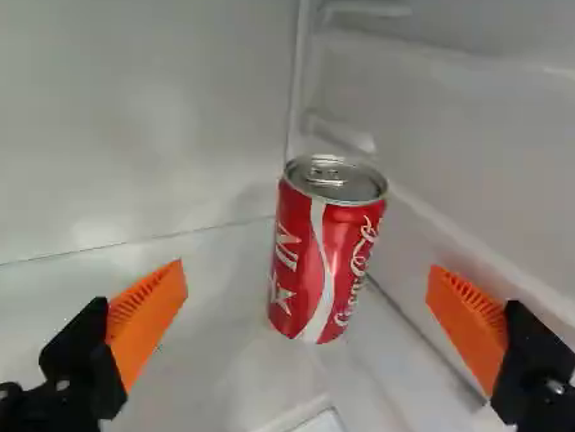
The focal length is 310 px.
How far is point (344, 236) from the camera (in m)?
0.144
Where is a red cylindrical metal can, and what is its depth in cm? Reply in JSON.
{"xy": [326, 257], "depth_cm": 14.9}
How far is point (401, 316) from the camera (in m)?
0.212
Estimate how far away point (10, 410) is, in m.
0.094
